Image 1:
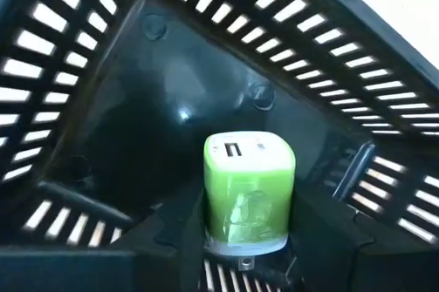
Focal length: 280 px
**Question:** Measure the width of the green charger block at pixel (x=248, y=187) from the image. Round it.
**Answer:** 1 inch

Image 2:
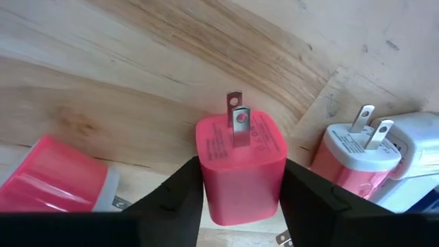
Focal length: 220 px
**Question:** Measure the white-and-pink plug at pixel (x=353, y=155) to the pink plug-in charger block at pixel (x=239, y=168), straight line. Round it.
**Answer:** 2 inches

